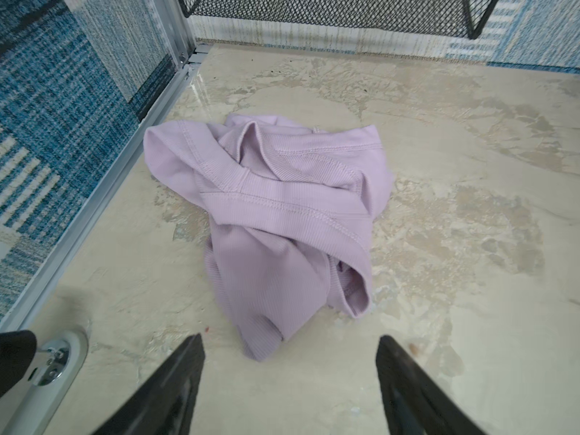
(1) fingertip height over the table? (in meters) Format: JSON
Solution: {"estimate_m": 0.107}
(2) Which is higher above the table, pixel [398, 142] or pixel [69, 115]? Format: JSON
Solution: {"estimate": "pixel [69, 115]"}
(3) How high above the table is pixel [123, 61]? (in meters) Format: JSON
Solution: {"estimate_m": 0.028}
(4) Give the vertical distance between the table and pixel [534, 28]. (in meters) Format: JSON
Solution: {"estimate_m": 0.033}
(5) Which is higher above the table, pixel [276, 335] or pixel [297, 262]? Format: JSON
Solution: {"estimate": "pixel [297, 262]"}
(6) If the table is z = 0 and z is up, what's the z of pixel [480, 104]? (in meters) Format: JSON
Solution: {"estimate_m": 0.000}
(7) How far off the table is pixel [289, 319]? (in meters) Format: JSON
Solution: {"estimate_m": 0.032}
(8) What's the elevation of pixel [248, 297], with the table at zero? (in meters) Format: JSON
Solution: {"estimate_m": 0.032}
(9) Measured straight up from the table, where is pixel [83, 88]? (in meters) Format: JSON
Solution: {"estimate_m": 0.041}
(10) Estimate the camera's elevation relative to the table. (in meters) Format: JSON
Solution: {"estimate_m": 0.214}
